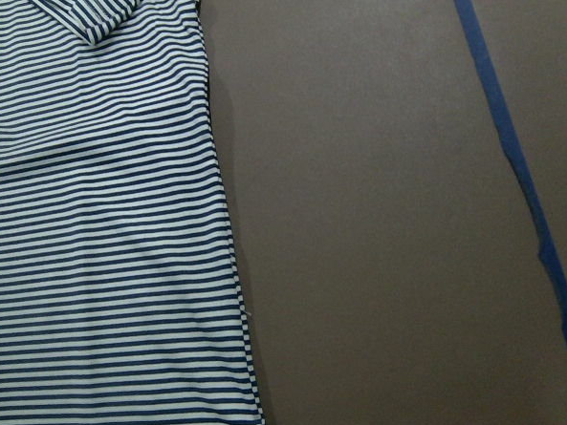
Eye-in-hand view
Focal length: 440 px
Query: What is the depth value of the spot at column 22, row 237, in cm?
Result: 33.0 cm
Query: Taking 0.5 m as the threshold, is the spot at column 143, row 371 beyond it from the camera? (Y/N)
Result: N
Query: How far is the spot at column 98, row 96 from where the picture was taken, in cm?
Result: 33.8 cm
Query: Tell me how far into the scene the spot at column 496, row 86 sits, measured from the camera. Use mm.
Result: 274 mm
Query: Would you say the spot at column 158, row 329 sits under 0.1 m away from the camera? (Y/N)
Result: N
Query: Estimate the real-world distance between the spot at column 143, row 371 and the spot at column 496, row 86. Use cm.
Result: 28.8 cm
